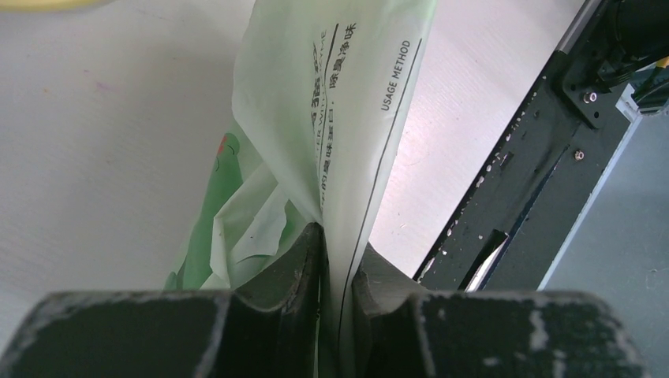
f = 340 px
Who is nearer to the camera, pixel (349, 140) or pixel (530, 268)? pixel (349, 140)
Give me the depth of pixel (611, 230). Measure in centimeters. 35.1 centimeters
How far off is pixel (573, 125) from whoever took this picture, in centimeters? 32.2 centimeters
Is the distance from the camera to pixel (498, 103) greater than the distance to pixel (54, 118)? Write 1 for yes and 0 for no. 1
distance from pixel (498, 103) to pixel (649, 117), in centimeters? 20.0 centimeters
From this vantage point, how far off is pixel (649, 117), in centimeters? 35.6 centimeters
